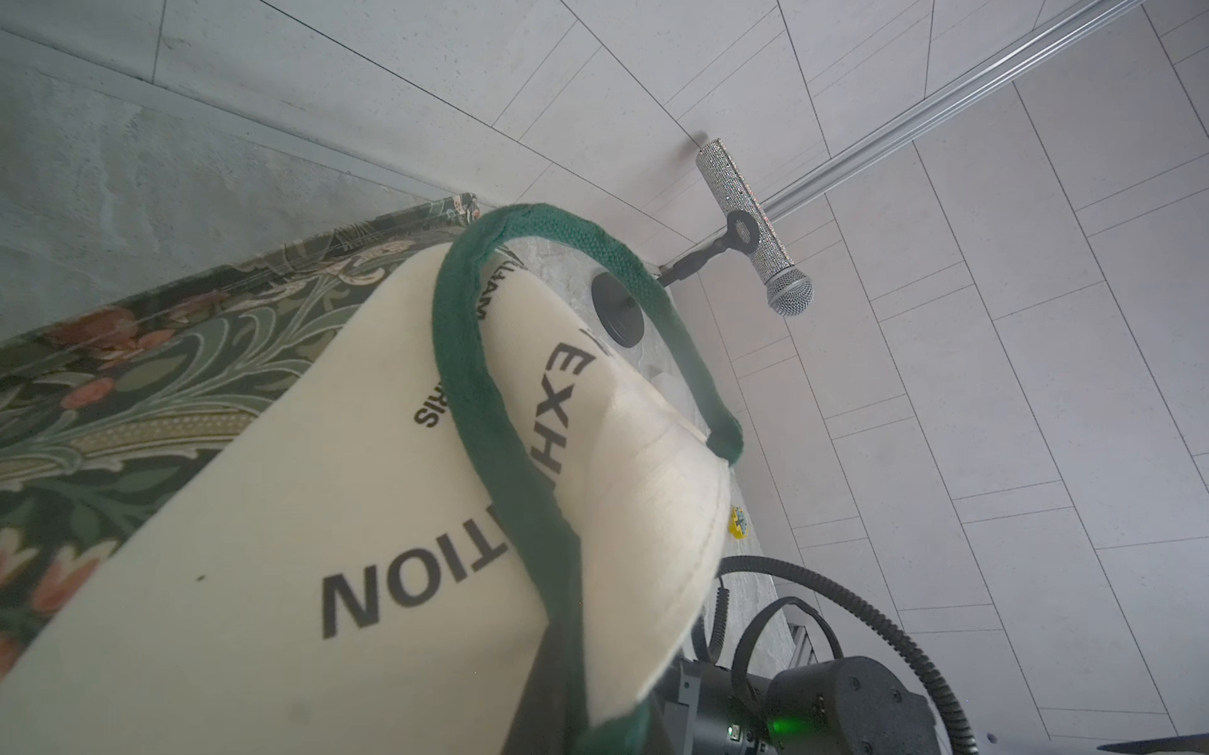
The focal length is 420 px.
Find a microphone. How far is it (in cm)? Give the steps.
Position in the image: (791, 292)
Edge pixels: (711, 141), (800, 313)
Span in pixels = √((800 - 711)² + (313 - 141)²) = 194 px
True span ≈ 23.8 cm
Distance from the camera = focal length × true span / span in pixels = 420 × 23.8 / 194 = 51.5 cm
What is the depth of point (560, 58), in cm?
37.6
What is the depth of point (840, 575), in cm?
79.0
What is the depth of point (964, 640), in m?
0.688
